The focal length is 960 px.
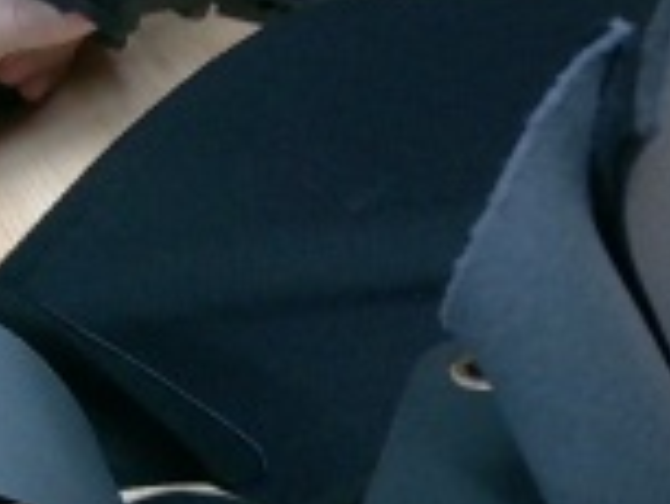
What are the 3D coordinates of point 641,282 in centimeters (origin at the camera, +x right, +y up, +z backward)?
(2.3, -0.2, -7.0)

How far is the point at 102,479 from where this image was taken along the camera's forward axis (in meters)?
0.191

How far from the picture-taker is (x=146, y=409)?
208 millimetres

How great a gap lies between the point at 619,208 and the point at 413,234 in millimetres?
150

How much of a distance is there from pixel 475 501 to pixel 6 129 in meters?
0.331

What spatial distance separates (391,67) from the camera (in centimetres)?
24.1

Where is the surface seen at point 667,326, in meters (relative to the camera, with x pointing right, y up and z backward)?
(0.027, -0.006, -0.074)

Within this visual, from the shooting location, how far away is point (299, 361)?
0.215 meters

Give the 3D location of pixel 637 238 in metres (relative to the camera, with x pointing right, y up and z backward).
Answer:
(0.023, 0.001, -0.070)

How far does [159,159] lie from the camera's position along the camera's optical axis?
0.834ft

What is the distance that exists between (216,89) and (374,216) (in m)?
0.060

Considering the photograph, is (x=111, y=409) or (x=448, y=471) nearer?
(x=448, y=471)

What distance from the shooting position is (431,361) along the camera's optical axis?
0.080 m

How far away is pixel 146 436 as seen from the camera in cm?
20.8

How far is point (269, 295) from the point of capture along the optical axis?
227 millimetres

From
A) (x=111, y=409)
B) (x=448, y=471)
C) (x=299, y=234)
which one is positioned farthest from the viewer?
(x=299, y=234)

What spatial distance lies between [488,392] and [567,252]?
1.7 centimetres

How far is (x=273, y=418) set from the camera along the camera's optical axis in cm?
20.9

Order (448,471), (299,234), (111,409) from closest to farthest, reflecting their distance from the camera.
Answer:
(448,471)
(111,409)
(299,234)

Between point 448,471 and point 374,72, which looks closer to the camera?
point 448,471

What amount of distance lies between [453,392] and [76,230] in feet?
0.639

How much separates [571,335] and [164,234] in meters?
0.192
